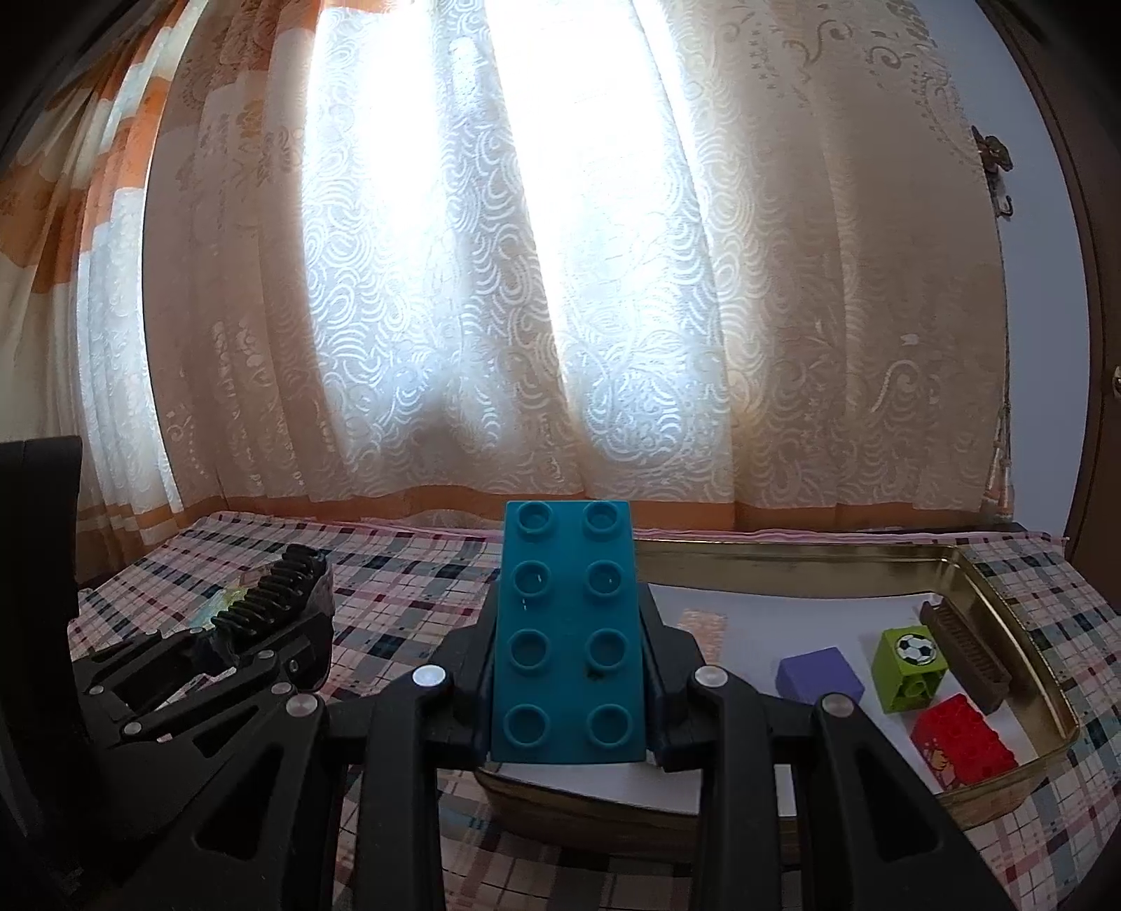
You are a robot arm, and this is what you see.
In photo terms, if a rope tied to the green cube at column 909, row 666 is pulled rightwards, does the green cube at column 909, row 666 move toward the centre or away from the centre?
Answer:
away from the centre
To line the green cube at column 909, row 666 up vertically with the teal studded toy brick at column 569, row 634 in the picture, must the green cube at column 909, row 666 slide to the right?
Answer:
no
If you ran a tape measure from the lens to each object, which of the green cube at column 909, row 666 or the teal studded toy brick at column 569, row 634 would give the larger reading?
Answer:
the green cube
